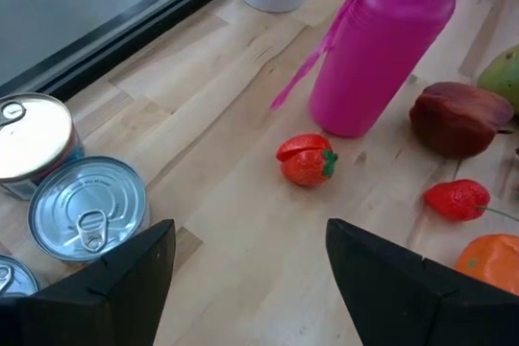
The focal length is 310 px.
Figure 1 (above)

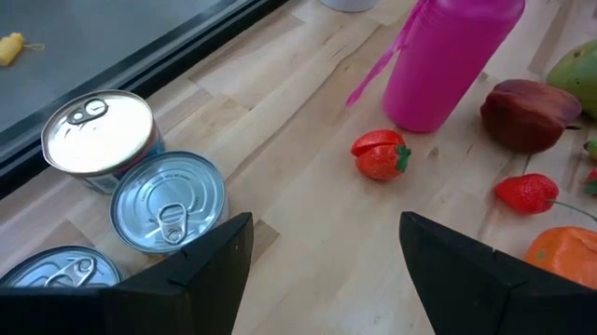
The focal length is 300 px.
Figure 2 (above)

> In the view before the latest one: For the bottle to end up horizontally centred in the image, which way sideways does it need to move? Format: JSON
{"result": "left"}
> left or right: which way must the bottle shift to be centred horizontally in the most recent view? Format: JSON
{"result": "left"}
